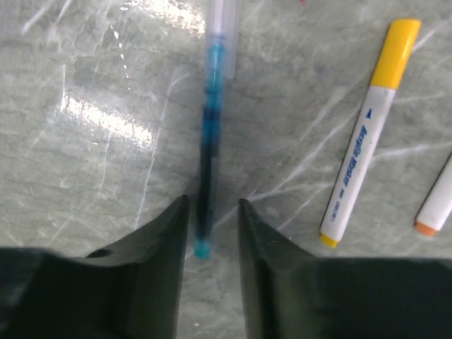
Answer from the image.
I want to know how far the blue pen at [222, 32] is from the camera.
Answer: 5.0 inches
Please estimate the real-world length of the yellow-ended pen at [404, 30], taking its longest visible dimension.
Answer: 4.8 inches
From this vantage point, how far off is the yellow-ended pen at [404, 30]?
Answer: 4.9 inches
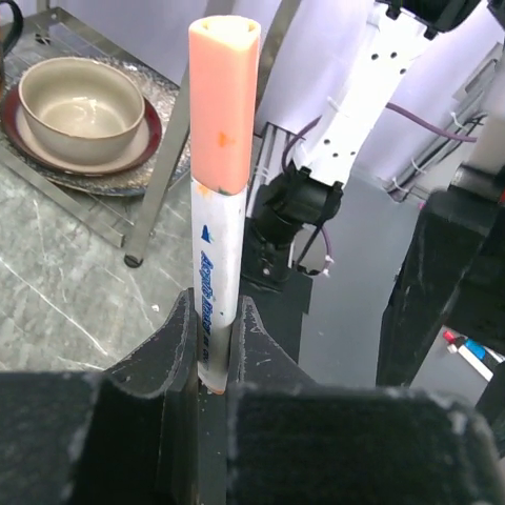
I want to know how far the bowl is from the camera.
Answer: 21.6 inches
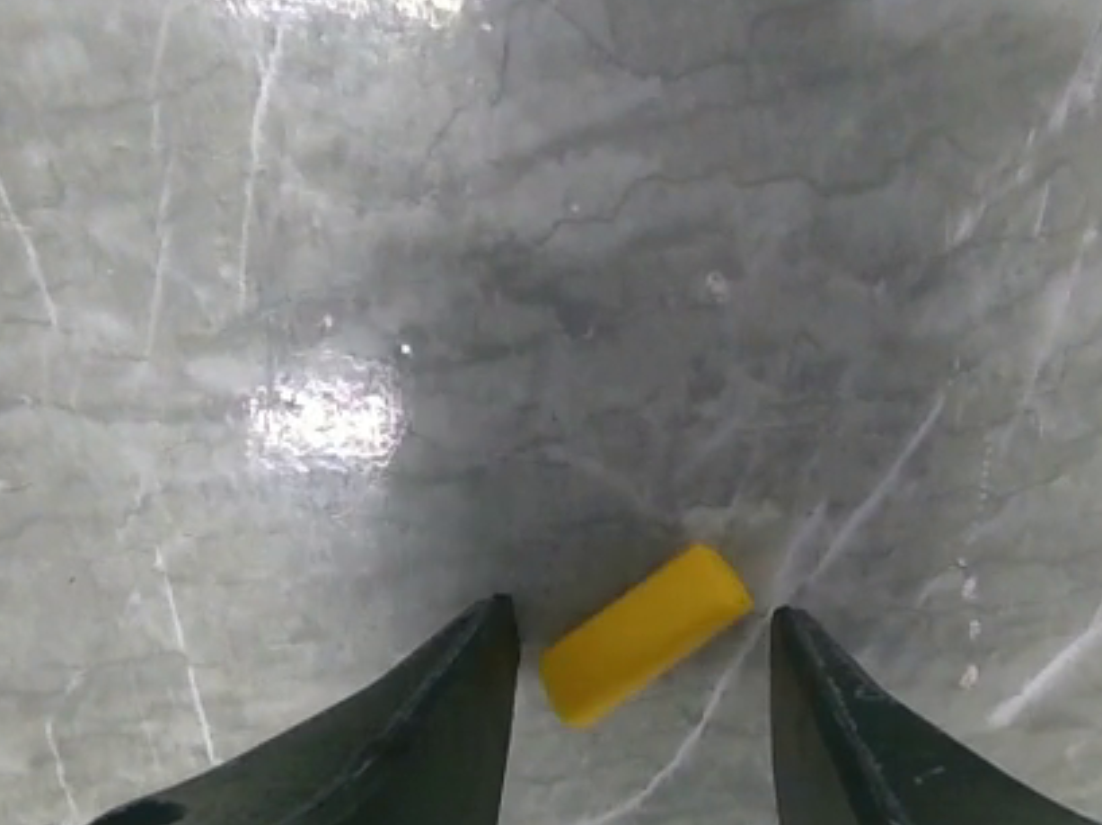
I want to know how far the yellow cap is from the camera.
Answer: 5.8 inches
